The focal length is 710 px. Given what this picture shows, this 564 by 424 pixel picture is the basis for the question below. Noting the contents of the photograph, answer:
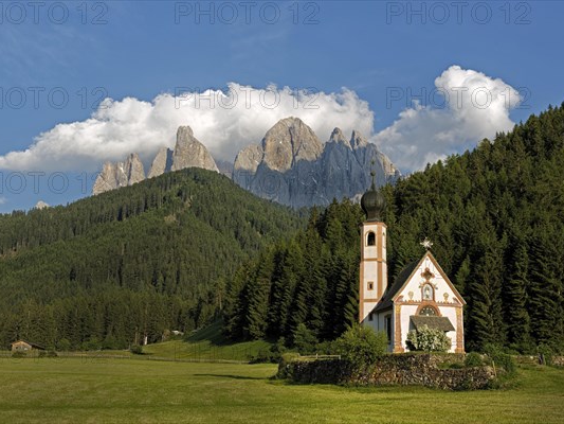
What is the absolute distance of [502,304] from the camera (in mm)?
72679

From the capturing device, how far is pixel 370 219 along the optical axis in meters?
71.7

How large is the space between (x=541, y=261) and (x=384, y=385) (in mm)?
32240

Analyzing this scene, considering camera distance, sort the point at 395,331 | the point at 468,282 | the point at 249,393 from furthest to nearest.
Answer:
the point at 468,282, the point at 395,331, the point at 249,393

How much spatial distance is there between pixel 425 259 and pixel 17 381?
36190 mm

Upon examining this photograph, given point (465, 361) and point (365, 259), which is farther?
point (365, 259)

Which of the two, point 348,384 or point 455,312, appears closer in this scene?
point 348,384

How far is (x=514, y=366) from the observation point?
47.3m

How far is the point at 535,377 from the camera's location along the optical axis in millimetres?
46743

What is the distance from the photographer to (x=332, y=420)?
2943 cm

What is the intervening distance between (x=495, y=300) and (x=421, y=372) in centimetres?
2784

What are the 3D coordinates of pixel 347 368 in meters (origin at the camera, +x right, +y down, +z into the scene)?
(4.65, 11.06, 50.62)

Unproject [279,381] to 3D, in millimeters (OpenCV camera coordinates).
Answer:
(-162, 12895, 54562)

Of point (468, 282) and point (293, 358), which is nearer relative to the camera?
point (293, 358)

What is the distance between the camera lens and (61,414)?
32.3 m

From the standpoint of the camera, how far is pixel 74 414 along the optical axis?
3226 cm

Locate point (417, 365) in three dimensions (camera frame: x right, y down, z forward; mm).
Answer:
(9026, 10191, 47641)

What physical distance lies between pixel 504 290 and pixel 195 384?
38220 mm

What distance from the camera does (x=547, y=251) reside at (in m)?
73.3

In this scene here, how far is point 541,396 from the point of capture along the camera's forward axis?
38917 millimetres

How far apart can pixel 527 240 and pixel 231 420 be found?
55124mm

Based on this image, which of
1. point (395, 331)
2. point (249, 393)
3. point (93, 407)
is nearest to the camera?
point (93, 407)

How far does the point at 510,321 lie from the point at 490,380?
28677 millimetres
